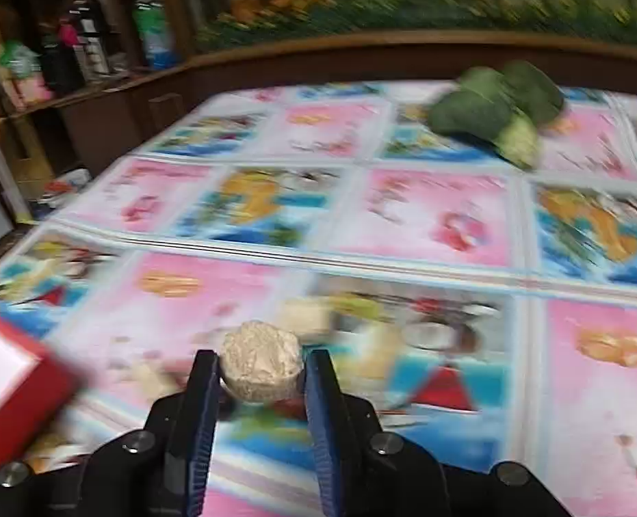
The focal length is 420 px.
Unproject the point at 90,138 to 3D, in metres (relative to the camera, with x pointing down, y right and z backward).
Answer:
(-0.497, -0.913, -1.484)

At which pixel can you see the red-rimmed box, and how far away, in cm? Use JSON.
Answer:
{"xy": [3, 423], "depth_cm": 15.7}

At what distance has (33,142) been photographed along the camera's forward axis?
1733mm

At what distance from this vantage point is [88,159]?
61.82 inches

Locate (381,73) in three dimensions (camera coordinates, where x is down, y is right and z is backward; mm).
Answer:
(-544, 199, -1158)

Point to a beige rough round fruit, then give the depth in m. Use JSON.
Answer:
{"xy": [261, 362], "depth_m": 0.119}

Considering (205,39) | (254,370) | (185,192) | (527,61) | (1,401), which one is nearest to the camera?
(254,370)

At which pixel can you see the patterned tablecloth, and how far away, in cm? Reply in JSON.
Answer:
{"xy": [605, 390], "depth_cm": 16.8}

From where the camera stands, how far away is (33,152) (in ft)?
5.816

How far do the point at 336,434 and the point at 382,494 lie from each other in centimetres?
1.7

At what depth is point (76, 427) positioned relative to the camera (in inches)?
7.55

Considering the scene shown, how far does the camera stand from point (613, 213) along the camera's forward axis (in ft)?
0.914

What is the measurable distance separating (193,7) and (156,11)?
13.9 cm

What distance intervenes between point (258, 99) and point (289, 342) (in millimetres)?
536

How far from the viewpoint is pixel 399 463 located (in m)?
0.074

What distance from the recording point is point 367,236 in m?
0.297

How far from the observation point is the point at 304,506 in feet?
0.503

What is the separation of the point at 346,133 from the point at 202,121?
231 millimetres

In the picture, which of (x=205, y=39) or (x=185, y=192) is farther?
(x=205, y=39)

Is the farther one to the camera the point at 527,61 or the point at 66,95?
the point at 66,95
